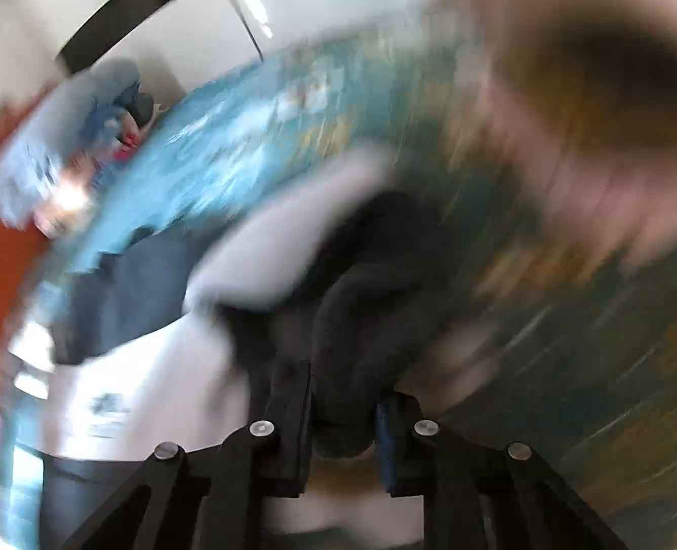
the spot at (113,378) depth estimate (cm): 26
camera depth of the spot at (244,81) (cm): 105
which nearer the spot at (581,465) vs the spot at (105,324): spot at (581,465)
